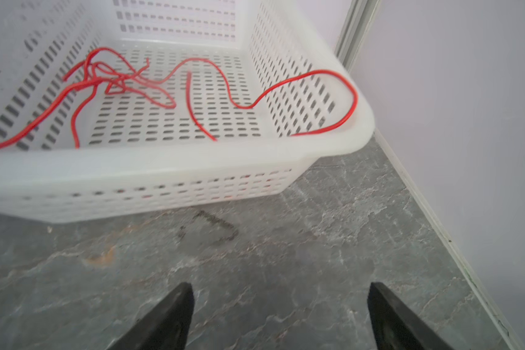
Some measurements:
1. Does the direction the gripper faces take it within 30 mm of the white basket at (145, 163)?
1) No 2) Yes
1) No
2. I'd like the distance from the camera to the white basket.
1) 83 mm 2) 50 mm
1) 83 mm
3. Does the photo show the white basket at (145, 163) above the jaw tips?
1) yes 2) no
1) yes
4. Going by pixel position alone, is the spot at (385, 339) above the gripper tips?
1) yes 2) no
2) no
